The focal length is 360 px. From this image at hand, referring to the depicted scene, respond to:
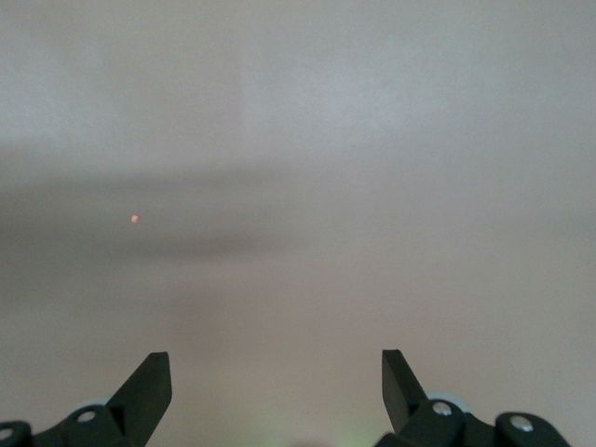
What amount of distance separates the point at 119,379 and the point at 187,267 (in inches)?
10.18

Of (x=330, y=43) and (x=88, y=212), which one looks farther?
(x=88, y=212)

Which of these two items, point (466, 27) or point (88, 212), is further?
point (88, 212)

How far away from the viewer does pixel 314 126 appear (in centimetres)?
54.2

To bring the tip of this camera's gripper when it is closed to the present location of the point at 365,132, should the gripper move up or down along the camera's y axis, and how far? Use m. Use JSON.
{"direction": "up", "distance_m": 0.200}

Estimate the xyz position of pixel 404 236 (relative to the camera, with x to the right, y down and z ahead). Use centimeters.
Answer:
(17.0, 1.8, 58.7)

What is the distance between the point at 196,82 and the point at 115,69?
11.8 centimetres

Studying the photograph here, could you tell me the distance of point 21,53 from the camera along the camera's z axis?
0.513m

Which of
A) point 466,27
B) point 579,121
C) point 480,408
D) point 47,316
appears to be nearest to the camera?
point 466,27

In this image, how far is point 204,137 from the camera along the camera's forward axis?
545mm

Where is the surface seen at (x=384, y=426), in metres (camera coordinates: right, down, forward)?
(0.159, 0.383, 0.681)

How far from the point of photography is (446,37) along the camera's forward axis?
0.513 meters

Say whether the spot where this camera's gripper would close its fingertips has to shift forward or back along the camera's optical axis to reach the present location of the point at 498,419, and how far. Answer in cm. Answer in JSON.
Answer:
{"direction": "back", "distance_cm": 6.3}

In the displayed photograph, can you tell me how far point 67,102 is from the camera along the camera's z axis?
1.740 ft

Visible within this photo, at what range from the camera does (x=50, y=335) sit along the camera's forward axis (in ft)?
2.053

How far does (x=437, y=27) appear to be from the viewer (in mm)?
509

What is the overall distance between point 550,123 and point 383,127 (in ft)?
0.844

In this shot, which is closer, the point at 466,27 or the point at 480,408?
the point at 466,27

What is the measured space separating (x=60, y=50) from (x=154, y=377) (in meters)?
0.566

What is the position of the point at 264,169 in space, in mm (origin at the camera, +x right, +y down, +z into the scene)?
(-55, -85, 558)

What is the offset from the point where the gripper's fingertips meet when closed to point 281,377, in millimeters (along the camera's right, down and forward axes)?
(-23, 217, 487)

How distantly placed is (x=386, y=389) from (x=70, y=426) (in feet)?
0.347

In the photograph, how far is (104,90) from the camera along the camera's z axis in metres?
0.527

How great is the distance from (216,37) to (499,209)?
0.508 metres

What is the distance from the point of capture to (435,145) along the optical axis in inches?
21.72

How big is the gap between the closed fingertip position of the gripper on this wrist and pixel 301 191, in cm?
41.9

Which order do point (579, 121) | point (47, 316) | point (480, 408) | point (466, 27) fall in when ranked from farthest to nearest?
point (480, 408) > point (47, 316) > point (579, 121) > point (466, 27)
